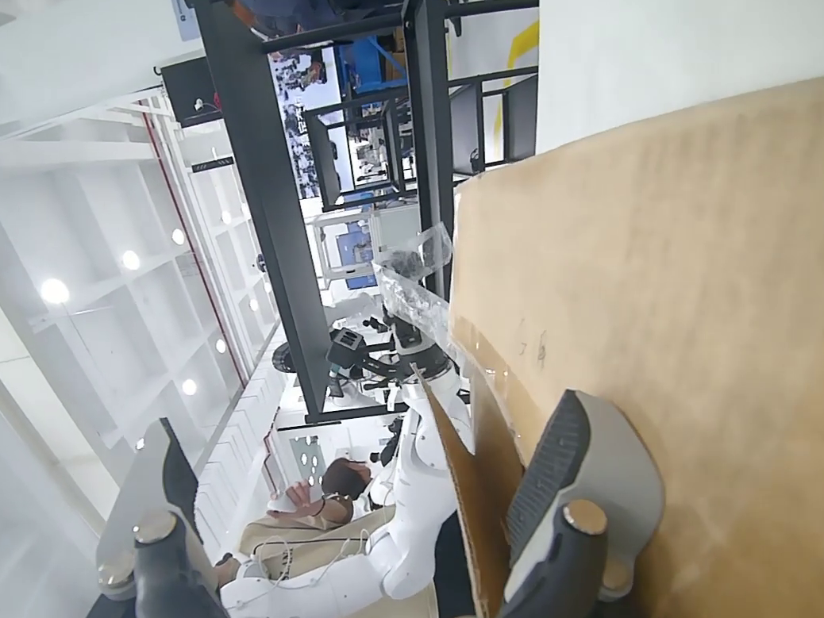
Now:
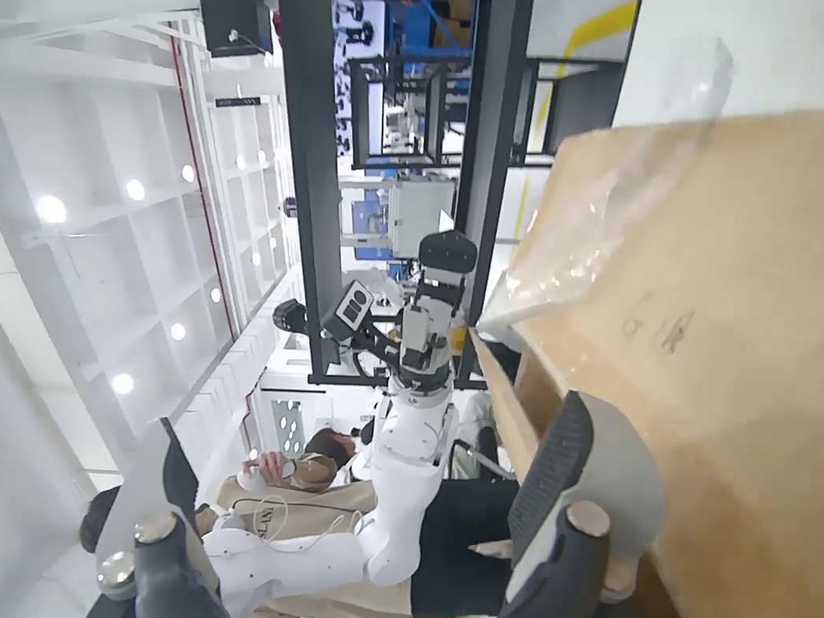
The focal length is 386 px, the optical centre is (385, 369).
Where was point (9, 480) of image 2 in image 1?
[45, 558]
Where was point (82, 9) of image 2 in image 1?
[55, 102]
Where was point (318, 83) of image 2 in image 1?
[268, 143]
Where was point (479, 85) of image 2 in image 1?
[420, 114]
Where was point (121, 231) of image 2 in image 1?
[123, 301]
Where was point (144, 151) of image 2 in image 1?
[134, 222]
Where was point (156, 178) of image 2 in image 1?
[149, 245]
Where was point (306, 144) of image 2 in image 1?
[263, 201]
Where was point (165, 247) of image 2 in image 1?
[167, 309]
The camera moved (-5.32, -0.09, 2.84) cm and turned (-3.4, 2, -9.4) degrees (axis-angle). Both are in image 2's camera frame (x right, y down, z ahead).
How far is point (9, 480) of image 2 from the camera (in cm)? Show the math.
Match in image 1: (45, 558)
Lens distortion: too large to triangulate
Depth ≈ 306.7 cm
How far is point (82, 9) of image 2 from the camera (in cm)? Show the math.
Match in image 1: (55, 102)
Lens distortion: too large to triangulate
Depth ≈ 248.7 cm
